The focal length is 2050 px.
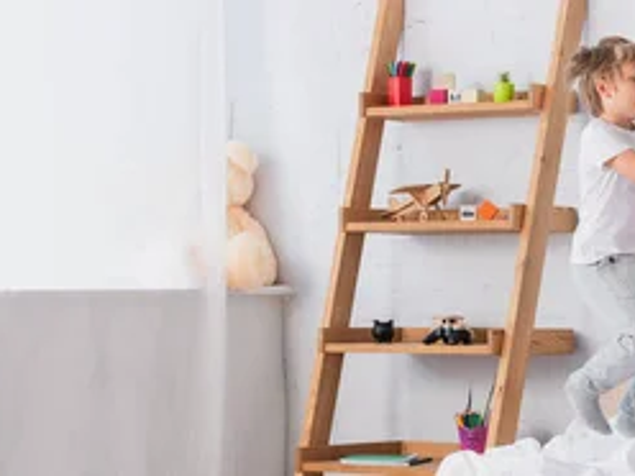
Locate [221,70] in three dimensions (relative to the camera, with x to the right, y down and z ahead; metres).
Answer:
(-0.22, -0.39, 4.79)

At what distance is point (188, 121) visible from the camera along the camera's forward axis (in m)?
4.69

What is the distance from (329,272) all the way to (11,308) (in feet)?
3.47

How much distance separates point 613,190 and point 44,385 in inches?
49.2

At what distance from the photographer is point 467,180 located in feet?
15.9

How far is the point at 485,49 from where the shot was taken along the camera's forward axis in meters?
4.79

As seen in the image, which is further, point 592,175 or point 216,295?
point 216,295

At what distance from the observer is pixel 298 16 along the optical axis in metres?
5.06

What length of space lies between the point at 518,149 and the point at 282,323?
77 cm

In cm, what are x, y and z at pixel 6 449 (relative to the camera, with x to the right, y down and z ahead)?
(-62, 42, 418)

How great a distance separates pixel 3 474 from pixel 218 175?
3.10 ft

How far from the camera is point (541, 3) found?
186 inches

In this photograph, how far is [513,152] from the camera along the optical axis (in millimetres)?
4776

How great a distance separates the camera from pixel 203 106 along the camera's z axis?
15.5 feet

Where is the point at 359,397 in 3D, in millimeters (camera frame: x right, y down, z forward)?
(103, 390, 4996)

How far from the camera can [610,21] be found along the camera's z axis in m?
4.61

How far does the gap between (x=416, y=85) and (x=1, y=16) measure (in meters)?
1.13

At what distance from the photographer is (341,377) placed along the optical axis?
5.03m

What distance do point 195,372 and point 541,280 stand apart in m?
0.82

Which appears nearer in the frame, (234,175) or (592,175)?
(592,175)
